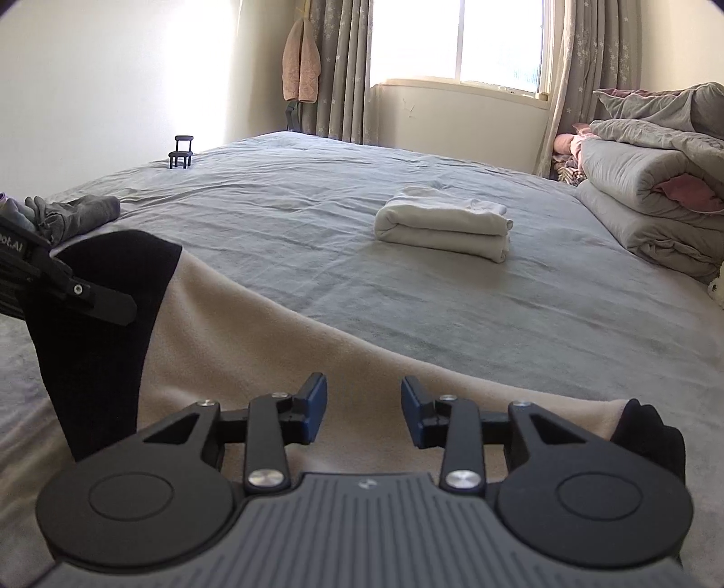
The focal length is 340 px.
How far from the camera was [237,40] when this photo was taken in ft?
5.578

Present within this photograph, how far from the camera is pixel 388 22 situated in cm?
197.5

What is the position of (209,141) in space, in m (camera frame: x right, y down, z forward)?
(-1.042, -1.070, 1.909)

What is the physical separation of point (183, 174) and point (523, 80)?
242.6 cm

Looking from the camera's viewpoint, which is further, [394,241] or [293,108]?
[293,108]

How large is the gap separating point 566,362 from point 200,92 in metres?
2.324

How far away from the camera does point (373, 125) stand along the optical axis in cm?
235.1

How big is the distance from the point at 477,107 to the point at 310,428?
2576 mm

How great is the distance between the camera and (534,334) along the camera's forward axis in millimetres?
278

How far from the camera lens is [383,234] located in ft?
1.445

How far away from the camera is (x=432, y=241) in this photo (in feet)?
1.399

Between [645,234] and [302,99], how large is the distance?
238.1 centimetres

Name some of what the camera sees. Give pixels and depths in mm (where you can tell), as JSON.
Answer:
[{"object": "crumpled grey garment", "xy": [77, 213]}, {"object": "folded white garment", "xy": [444, 224], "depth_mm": 417}, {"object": "rolled grey duvet", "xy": [643, 204], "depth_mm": 491}, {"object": "beige garment", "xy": [281, 353], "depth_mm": 150}]

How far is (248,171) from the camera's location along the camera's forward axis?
2.738ft

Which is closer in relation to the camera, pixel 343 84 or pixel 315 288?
pixel 315 288

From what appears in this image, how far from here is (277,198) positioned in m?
0.576

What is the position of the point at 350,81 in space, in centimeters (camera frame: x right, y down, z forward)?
(-11.2, -165.4, 215.1)

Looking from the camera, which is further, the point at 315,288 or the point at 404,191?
the point at 404,191
